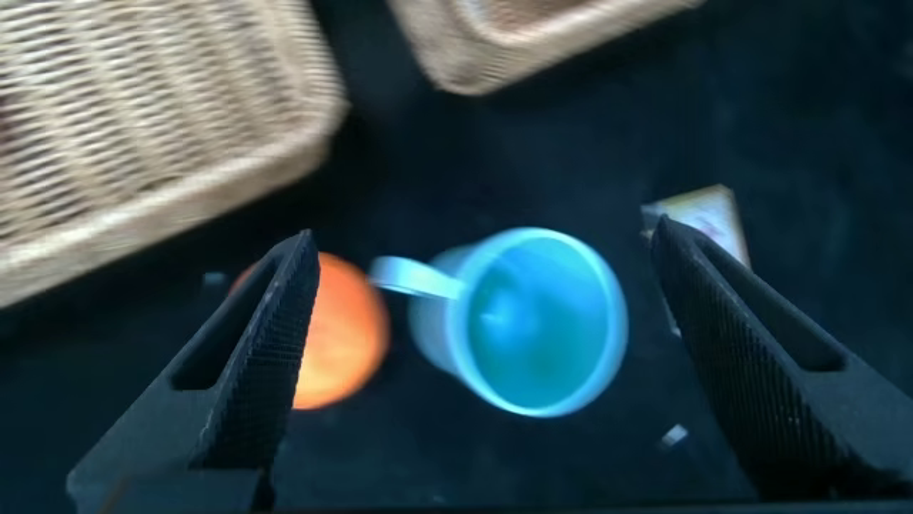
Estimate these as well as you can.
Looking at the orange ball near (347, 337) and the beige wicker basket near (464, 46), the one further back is the beige wicker basket.
